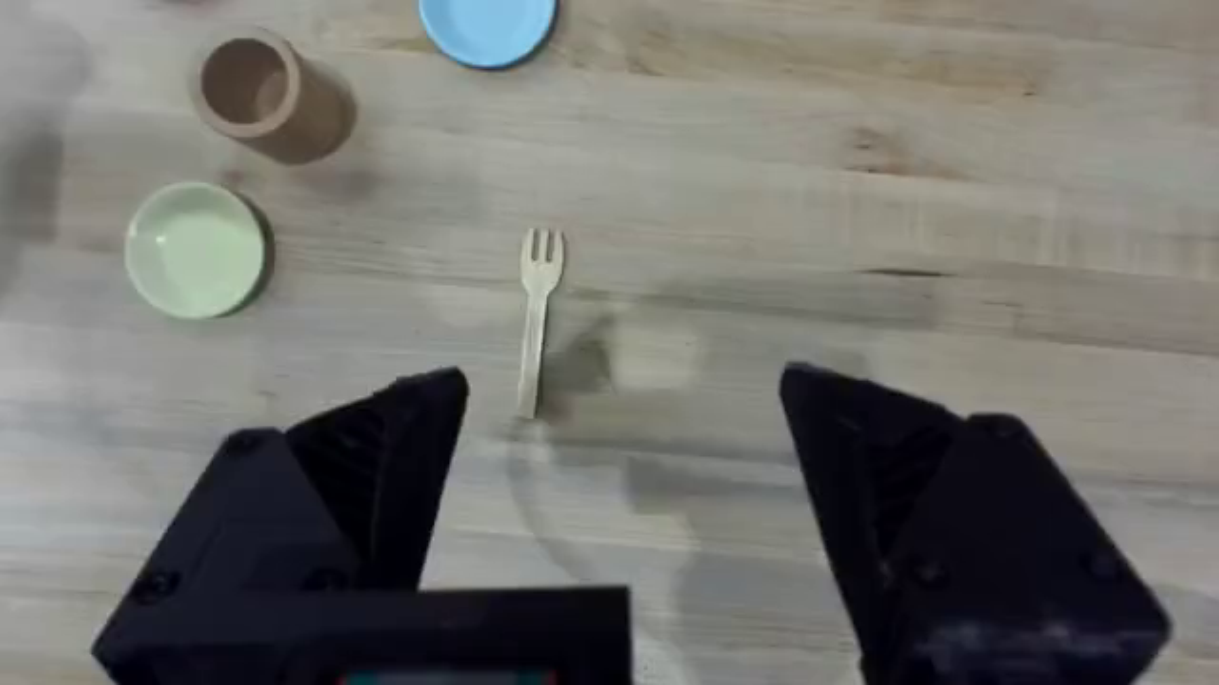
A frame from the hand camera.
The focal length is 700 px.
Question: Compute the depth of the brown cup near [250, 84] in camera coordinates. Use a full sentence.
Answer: The camera sees the brown cup near [250, 84] at a depth of 392 millimetres.

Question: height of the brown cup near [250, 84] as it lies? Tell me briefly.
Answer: The brown cup near [250, 84] stands 58 millimetres high.

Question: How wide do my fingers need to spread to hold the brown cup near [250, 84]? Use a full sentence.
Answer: The physical width of the brown cup near [250, 84] comes out to 54 millimetres.

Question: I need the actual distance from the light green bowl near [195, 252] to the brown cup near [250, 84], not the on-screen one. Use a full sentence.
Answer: The actual distance between the light green bowl near [195, 252] and the brown cup near [250, 84] is close to 103 millimetres.

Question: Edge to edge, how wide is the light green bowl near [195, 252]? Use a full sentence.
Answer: The breadth of the light green bowl near [195, 252] is about 82 millimetres.

